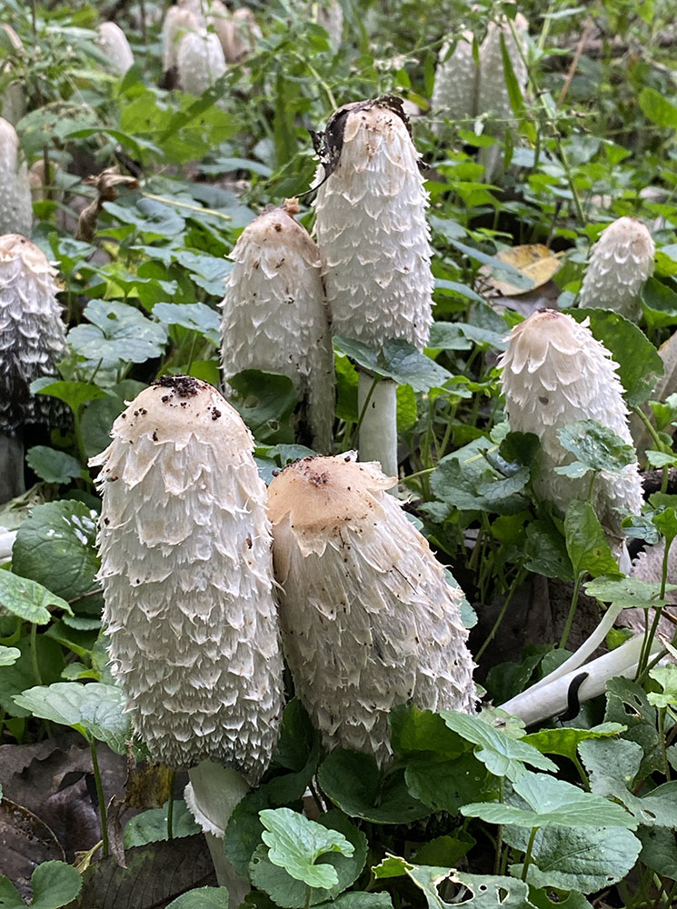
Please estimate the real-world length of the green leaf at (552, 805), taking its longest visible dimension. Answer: About 47 millimetres.
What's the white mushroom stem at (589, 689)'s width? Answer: Approximately 11 millimetres.
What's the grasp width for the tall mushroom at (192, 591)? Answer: That'd be about 50 millimetres.
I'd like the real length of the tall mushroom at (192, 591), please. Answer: 157 millimetres or so.
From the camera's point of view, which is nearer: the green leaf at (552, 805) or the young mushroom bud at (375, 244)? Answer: The green leaf is nearer the lens.
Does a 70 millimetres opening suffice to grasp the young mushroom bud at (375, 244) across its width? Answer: yes
